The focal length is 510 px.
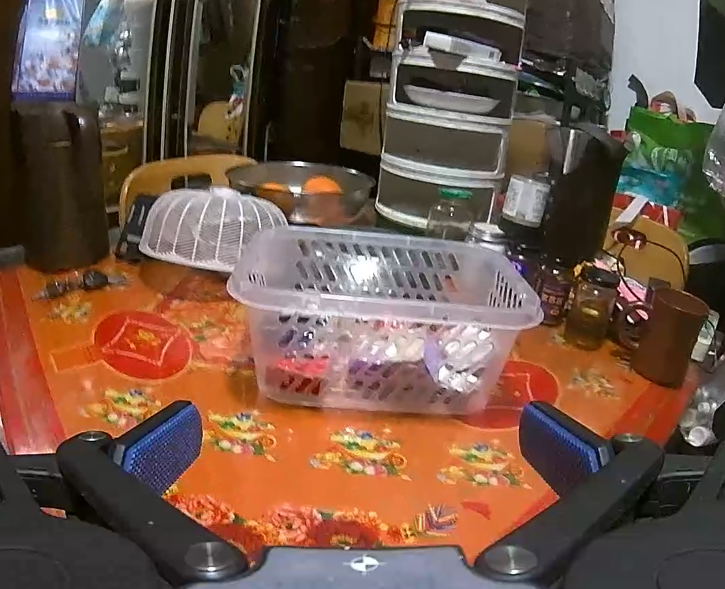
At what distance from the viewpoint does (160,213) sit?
0.666 meters

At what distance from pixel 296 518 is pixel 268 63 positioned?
4.483 feet

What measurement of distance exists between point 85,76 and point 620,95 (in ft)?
4.979

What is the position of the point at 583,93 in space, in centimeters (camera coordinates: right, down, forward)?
(59.5, -54.0, 120.1)

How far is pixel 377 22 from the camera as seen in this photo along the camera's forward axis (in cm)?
154.0

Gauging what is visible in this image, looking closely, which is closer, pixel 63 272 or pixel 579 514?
pixel 579 514

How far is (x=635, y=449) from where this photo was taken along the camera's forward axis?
91 millimetres

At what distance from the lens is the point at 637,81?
1298mm

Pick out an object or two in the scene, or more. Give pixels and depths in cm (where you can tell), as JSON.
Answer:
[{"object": "brown mug", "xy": [671, 334], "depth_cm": 57.5}, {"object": "tiered mesh food cabinet", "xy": [455, 78]}, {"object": "orange patterned table", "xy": [290, 447], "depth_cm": 43.9}, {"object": "white mesh food cover", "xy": [212, 229]}, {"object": "dark kettle", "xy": [55, 187], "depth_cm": 66.7}, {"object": "clear slotted plastic basket", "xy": [386, 283]}]

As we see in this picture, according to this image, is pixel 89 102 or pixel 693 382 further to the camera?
pixel 89 102

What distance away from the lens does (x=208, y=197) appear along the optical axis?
2.210ft

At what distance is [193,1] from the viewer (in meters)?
1.158

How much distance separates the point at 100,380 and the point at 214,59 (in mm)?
1120

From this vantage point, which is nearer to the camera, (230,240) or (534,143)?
(230,240)

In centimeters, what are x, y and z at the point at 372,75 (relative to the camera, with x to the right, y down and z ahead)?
(3.5, -73.0, 158.8)

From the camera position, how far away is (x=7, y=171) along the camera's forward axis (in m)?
0.958

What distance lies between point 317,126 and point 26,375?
132.7cm

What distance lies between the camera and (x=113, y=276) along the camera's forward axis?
0.712 m
